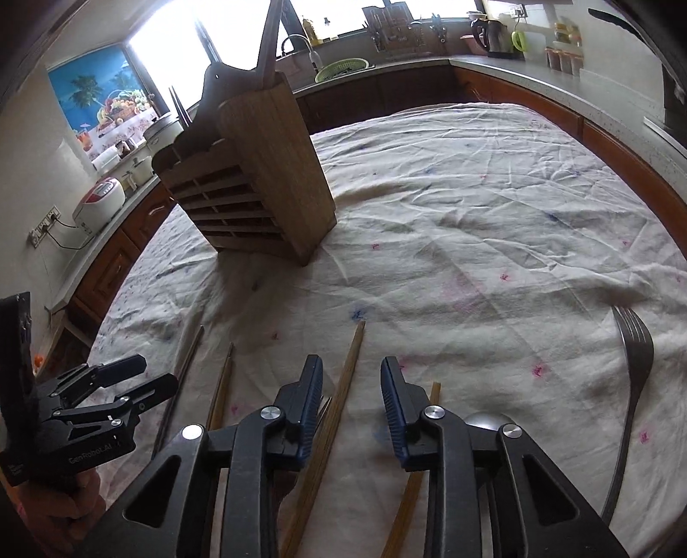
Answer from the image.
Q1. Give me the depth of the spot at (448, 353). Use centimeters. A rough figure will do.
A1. 13 cm

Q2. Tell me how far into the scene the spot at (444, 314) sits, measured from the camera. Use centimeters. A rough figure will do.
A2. 14 cm

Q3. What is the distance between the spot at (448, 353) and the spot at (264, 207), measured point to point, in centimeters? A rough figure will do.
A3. 15 cm

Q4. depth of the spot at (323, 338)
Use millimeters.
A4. 161 mm

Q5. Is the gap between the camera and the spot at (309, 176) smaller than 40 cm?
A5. yes

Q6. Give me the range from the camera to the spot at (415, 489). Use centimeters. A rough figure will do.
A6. 9 cm

